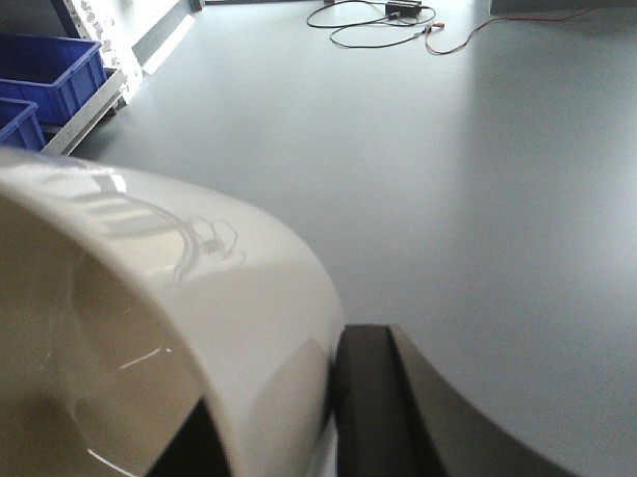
1. Can you tell how far the white bin at (139, 334) is from the camera? Measure in meters.
0.17 m.
2. Judging by depth only, is the spot at pixel (446, 271) nearer to the viewer than the spot at pixel (278, 74)?
Yep.
3. Along the optical axis, what's the offset from the spot at pixel (386, 307) to the spot at pixel (501, 54)? Measure in meters.
0.82 m.
4. Is the spot at pixel (513, 41) less than 5 m out from the lens?
Yep.
5. Which has more distance from the camera: the spot at pixel (11, 446) or the spot at pixel (513, 320)?
The spot at pixel (513, 320).
6. Not the pixel distance, the real one: how far is the white bin at (139, 334) from the spot at pixel (501, 54)? Measure in meters.
2.29 m.
7. What distance is there between the spot at pixel (446, 271) and the spot at pixel (513, 320)? Measure in meters.
0.21 m.
